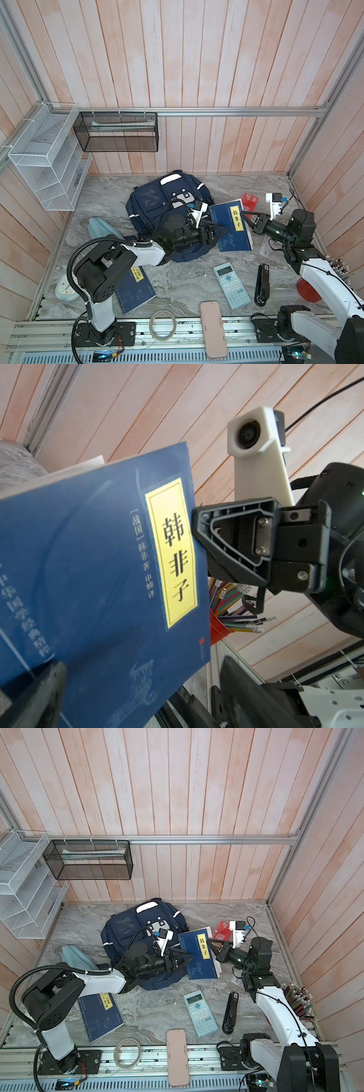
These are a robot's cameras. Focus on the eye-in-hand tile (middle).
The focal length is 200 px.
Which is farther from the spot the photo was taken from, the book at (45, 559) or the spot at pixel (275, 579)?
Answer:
the spot at pixel (275, 579)
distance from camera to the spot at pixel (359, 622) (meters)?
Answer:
0.24 meters
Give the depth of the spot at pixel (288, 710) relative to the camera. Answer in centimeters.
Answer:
32 centimeters
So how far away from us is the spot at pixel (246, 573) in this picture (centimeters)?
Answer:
17 centimeters
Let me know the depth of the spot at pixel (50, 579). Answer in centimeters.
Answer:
7 centimeters
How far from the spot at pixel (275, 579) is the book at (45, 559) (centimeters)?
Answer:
16 centimeters
